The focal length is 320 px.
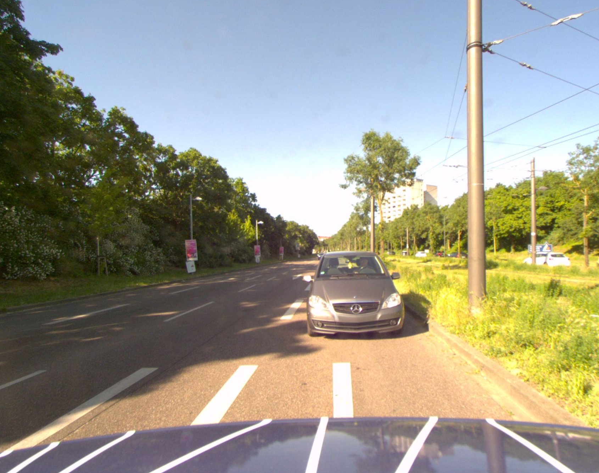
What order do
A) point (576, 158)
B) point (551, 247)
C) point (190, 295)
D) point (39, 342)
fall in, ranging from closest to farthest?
point (39, 342)
point (190, 295)
point (576, 158)
point (551, 247)

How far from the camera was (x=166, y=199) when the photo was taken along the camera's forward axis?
34.3 m

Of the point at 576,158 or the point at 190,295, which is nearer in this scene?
the point at 190,295

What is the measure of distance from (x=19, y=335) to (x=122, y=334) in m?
2.62

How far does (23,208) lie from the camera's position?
812 inches

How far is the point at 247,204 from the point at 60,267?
41991 mm

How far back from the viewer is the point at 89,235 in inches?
850

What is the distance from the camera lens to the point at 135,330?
7854mm

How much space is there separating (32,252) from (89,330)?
1207 cm

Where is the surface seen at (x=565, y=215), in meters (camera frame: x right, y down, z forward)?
(36.44, -2.79, 41.50)

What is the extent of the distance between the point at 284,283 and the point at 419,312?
11136 millimetres

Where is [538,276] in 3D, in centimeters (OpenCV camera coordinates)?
(1288, 215, 1622)

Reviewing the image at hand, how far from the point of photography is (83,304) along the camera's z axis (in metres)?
13.0

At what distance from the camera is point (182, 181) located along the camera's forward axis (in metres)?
27.6

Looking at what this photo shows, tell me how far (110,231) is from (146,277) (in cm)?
434

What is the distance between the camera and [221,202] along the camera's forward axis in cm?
3200

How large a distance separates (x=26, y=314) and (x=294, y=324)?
9599 millimetres

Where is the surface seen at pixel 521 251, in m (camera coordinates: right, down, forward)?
(34.01, 2.30, 46.50)

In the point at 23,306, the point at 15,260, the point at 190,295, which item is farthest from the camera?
the point at 15,260

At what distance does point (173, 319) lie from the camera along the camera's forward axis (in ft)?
29.5

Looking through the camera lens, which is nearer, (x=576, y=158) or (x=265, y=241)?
(x=576, y=158)

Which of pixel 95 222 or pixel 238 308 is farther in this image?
pixel 95 222

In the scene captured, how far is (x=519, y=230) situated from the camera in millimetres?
44123
